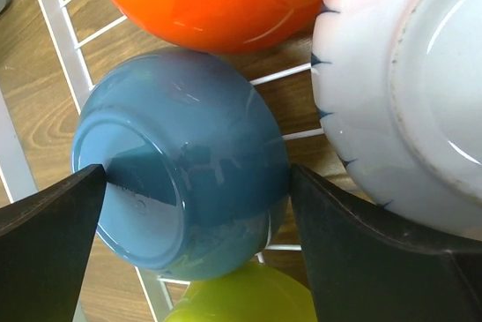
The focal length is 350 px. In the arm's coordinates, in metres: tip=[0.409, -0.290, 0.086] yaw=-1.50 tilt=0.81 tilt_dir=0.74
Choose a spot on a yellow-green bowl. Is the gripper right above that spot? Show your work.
Yellow-green bowl: pixel (255, 302)
Spot straight below the gripper: (195, 173)
Error right in the image ~ 0.029 m
Error up in the image ~ -0.056 m
Image right, in the arm's axes = (cos(yaw), sin(yaw)) = (cos(-1.50), sin(-1.50)) = (0.071, -0.997)
Image up, in the arm's axes = (-sin(yaw), cos(yaw)) = (0.997, 0.071)
Move = error right * image right + error up * image up = 0.029 * (0.071, -0.997) + (-0.056) * (0.997, 0.071) = (-0.054, -0.033) m
New position = tip + move = (0.409, -0.290) + (-0.054, -0.033) = (0.355, -0.323) m
Length of the move = sqrt((-0.054)**2 + (-0.033)**2) = 0.063 m
Lined up (within 0.02 m)? 0.063 >= 0.02, so no
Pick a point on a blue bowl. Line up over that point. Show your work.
Blue bowl: pixel (185, 138)
Spot straight below the gripper: (195, 173)
Error right in the image ~ 0.008 m, ignoring height (the point only appears left of the landing spot because of the viewpoint)
Error up in the image ~ 0.022 m
Image right, in the arm's axes = (cos(yaw), sin(yaw)) = (cos(-1.50), sin(-1.50)) = (0.071, -0.997)
Image up, in the arm's axes = (-sin(yaw), cos(yaw)) = (0.997, 0.071)
Move = error right * image right + error up * image up = 0.008 * (0.071, -0.997) + 0.022 * (0.997, 0.071) = (0.023, -0.006) m
New position = tip + move = (0.409, -0.290) + (0.023, -0.006) = (0.432, -0.296) m
Length of the move = sqrt(0.023**2 + (-0.006)**2) = 0.024 m
Already lined up (within 0.02 m)? 0.024 >= 0.02, so no
